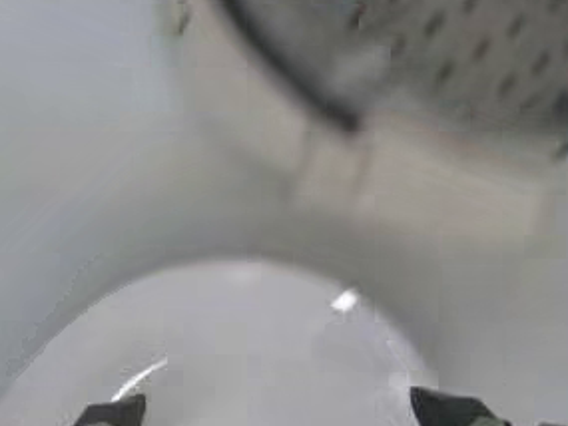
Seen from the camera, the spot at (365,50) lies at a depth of 30.7 centimetres.
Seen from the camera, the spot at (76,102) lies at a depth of 41.8 centimetres.
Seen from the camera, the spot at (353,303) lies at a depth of 43.2 centimetres.
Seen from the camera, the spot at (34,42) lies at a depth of 41.4 centimetres.
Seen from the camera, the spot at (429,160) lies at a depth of 26.1 centimetres.
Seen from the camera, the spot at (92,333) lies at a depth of 39.0 centimetres.
